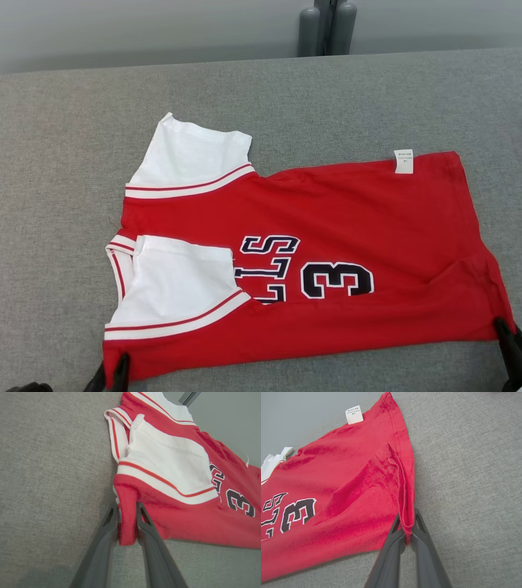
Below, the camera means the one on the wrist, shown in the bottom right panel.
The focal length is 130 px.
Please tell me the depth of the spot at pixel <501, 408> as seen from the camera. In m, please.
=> 0.129
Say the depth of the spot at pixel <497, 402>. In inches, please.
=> 5.3
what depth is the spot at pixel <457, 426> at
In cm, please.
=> 14.4
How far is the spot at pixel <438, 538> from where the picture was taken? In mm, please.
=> 103
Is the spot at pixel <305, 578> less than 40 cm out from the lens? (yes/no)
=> yes
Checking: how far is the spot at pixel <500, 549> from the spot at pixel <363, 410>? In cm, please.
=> 29.3
